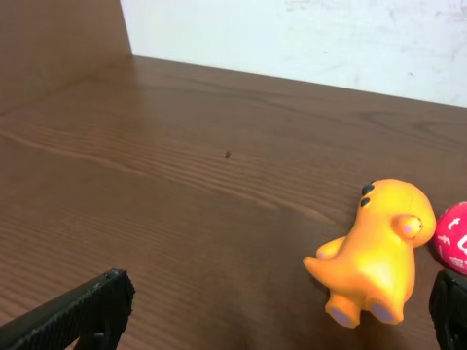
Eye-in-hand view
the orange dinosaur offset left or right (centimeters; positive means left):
-5.9
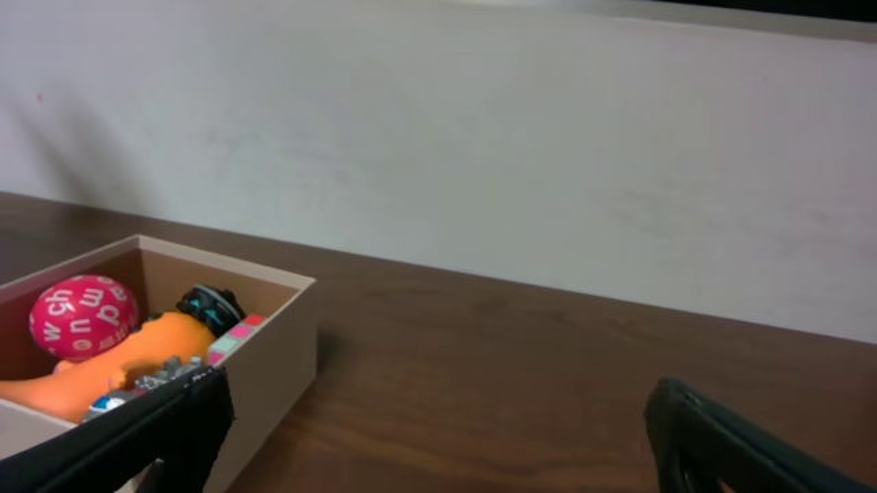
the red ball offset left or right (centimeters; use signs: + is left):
24.7
